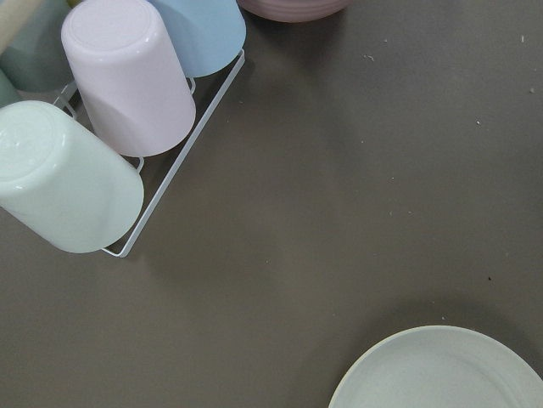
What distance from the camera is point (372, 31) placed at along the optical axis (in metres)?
0.409

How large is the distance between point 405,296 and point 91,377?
11.02 inches

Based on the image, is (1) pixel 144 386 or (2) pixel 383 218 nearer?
(1) pixel 144 386

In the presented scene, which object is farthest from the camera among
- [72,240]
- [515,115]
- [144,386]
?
[515,115]

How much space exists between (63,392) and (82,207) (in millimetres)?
196

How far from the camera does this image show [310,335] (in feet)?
1.131

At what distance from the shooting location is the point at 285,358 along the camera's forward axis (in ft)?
1.116

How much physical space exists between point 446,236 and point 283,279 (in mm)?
157

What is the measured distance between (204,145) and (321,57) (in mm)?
149

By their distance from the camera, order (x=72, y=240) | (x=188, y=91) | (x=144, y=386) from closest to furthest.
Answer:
(x=72, y=240), (x=188, y=91), (x=144, y=386)

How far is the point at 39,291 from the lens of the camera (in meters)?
0.344

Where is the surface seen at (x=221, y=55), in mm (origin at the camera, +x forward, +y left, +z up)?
(291, 37, 111)

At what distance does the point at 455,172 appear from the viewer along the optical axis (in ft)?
1.247

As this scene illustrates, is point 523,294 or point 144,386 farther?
point 523,294

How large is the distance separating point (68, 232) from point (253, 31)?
0.906 feet

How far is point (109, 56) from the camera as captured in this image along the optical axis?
21.5 cm

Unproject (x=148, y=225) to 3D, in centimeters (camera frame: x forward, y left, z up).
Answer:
(36.0, 11.3, -1.8)

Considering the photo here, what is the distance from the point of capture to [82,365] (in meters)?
0.333

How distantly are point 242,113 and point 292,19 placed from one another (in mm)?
96

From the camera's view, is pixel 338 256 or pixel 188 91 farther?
pixel 338 256

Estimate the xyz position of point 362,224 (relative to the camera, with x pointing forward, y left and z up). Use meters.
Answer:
(0.367, -0.084, -0.017)

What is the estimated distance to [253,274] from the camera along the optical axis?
0.354 metres

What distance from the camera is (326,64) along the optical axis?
39.9cm
